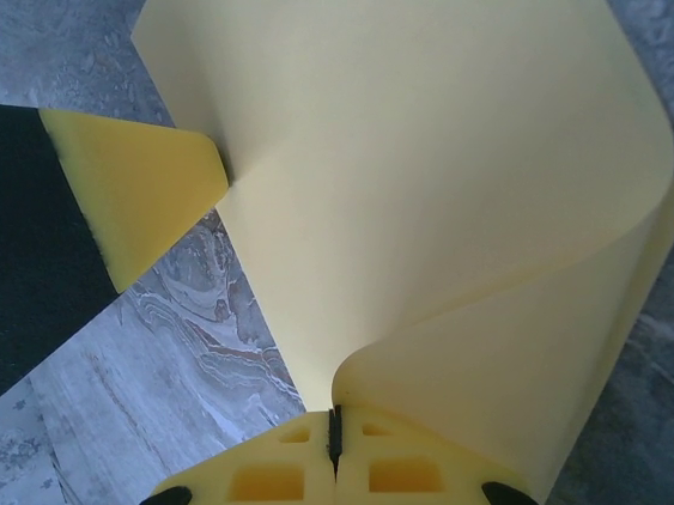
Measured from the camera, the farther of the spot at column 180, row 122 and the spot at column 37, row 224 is the spot at column 180, row 122.
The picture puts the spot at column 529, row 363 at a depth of 69 millimetres.
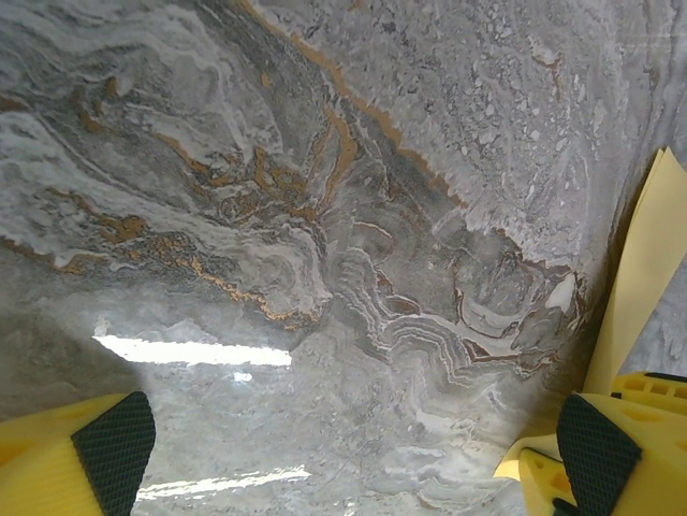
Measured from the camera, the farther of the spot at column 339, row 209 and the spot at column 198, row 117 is the spot at column 339, row 209.
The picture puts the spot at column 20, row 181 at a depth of 69 millimetres.
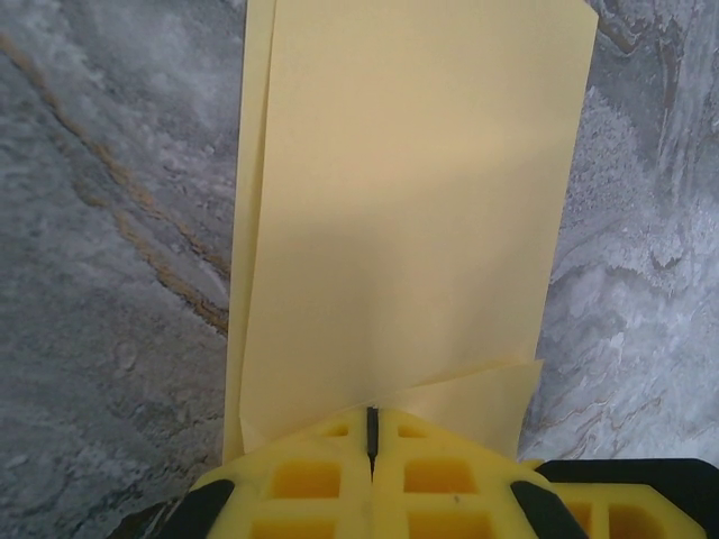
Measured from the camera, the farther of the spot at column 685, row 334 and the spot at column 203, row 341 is the spot at column 685, row 334.
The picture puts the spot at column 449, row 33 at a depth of 88 millimetres.
